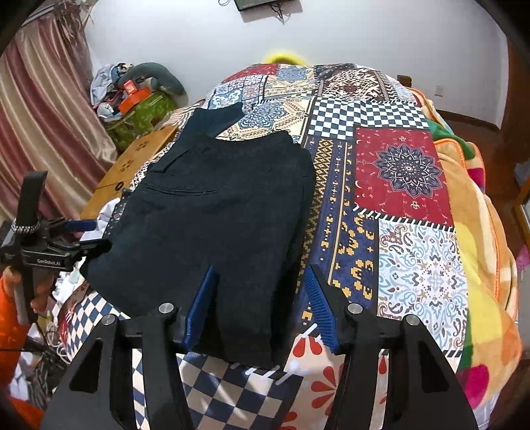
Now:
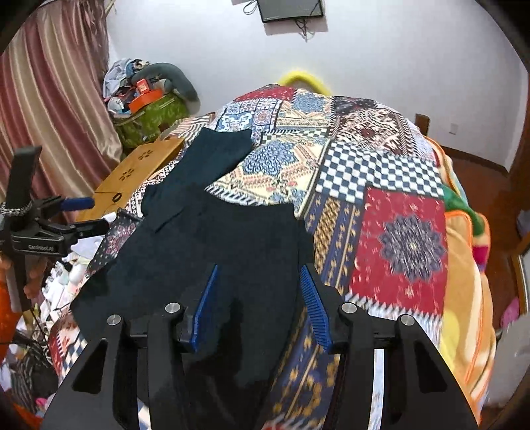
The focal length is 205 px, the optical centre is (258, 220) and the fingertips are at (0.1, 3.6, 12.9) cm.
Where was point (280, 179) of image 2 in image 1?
[274, 129]
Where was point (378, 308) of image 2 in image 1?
[387, 219]
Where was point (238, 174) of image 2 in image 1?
[235, 129]
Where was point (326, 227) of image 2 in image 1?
[322, 158]
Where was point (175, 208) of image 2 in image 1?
[180, 155]
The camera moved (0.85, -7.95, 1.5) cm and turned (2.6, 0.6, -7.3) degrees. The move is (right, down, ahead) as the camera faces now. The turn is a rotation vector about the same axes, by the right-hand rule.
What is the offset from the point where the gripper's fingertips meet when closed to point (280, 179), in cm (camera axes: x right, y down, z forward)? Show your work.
Match in image 1: (274, 129)
Lens distortion: too large to triangulate
Depth by eye ≈ 35.6 cm
Right of the camera = (x - centre x) × depth / focal length = (280 - 258) × 35.6 / 205 = 3.8 cm
Down from the camera = (y - centre y) × depth / focal length = (179 - 220) × 35.6 / 205 = -7.1 cm
From the fingertips = (right, down, depth) - fingertips = (3.8, -7.1, 35.6) - (0.1, 3.6, 12.9) = (3.7, -10.7, 22.7) cm
If I closed now, would that point be between the fingertips? no
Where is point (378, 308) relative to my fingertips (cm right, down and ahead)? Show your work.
Match in image 1: (387, 219)
Lens distortion: too large to triangulate
Depth by eye ≈ 20.4 cm
Right of the camera ≈ 14.7 cm
Down from the camera ≈ 10.9 cm
From the fingertips = (right, down, depth) - fingertips = (14.7, 10.9, 20.4) - (0.1, 3.6, 12.9) = (14.6, 7.3, 7.5) cm
If I closed now, would that point be between the fingertips? no
